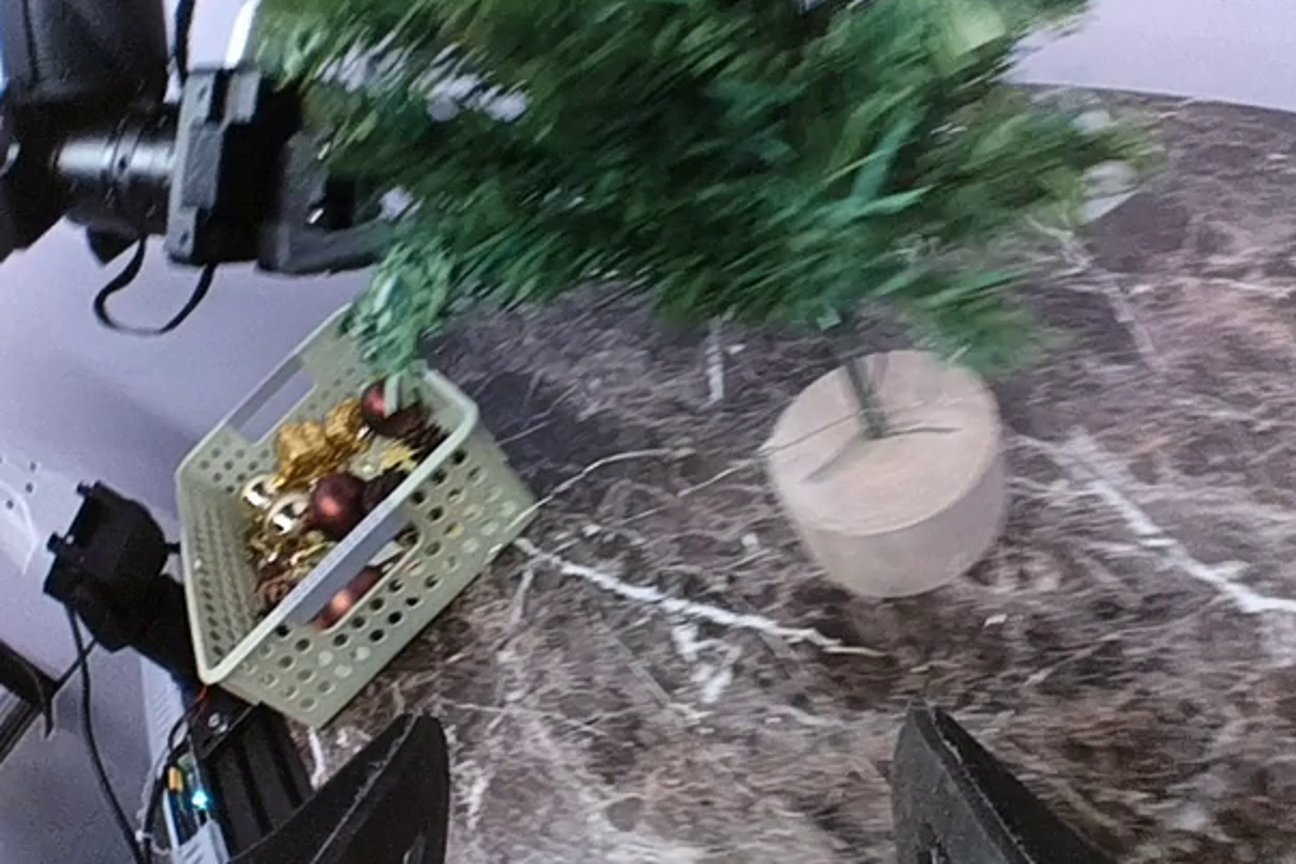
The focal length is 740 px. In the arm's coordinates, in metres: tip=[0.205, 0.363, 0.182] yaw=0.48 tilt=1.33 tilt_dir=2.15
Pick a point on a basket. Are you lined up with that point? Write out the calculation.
Basket: at (465, 504)
Spot straight below the gripper: below the picture
Gap right in the picture ≈ -0.176 m
Gap up in the picture ≈ 0.208 m
Picture right, in the arm's axes = (cos(yaw), sin(yaw)) = (cos(0.48), sin(0.48)) = (0.887, 0.462)
Picture up, in the arm's axes = (-sin(yaw), cos(yaw)) = (-0.462, 0.887)
Move = gap right × picture right + gap up × picture up = -0.176 × (0.887, 0.462) + 0.208 × (-0.462, 0.887) = (-0.252, 0.103) m
New position = tip + move = (0.205, 0.363) + (-0.252, 0.103) = (-0.047, 0.466) m
Length of the move = √((-0.252)² + 0.103²) = 0.272 m
Lined up (within 0.02 m)? 0.272 ≥ 0.02, so no
